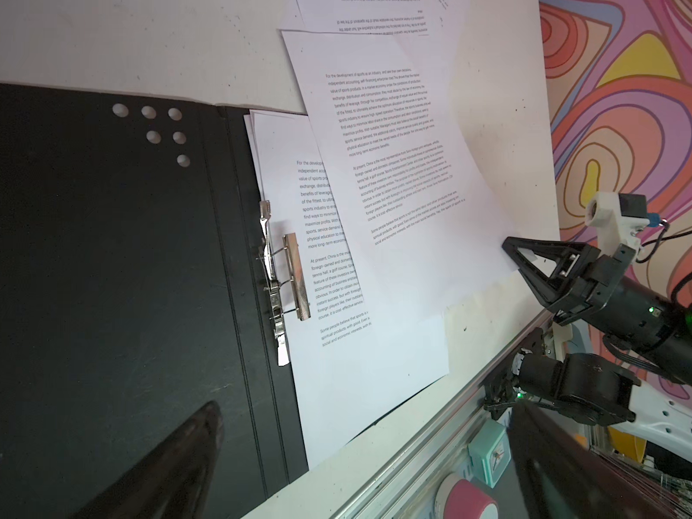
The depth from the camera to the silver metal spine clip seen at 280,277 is 25.9 cm.
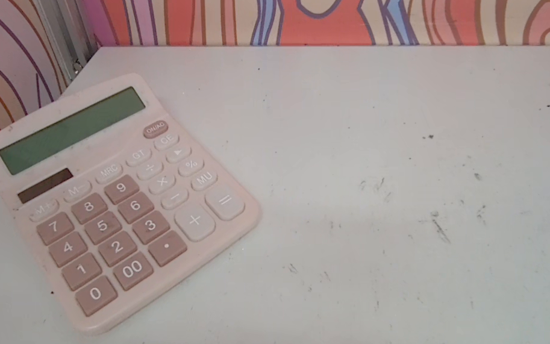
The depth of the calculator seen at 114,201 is 23.1 cm.
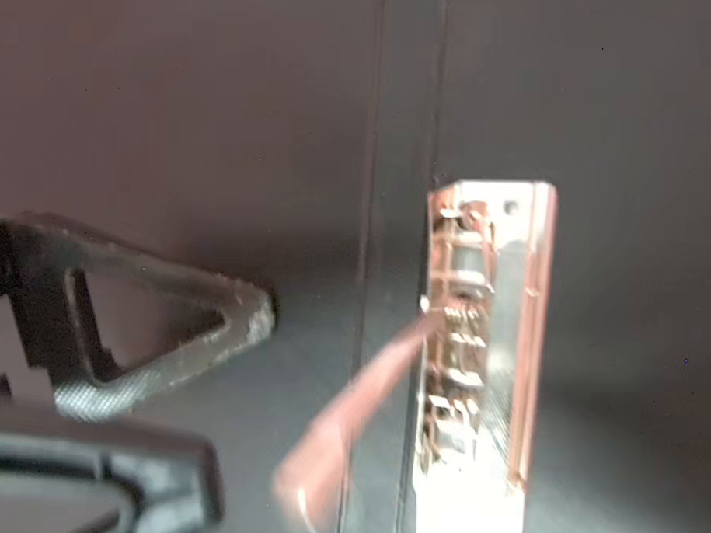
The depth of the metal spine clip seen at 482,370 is 14.2 cm.
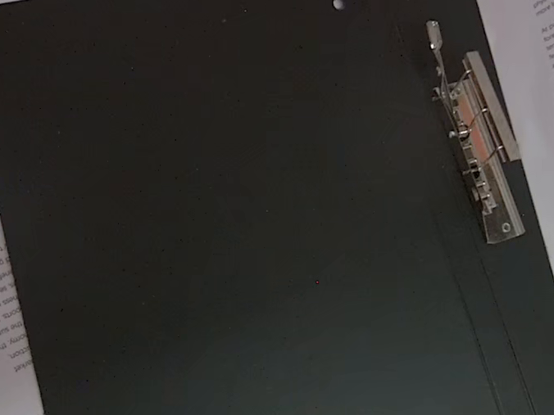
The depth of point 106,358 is 28.2 cm.
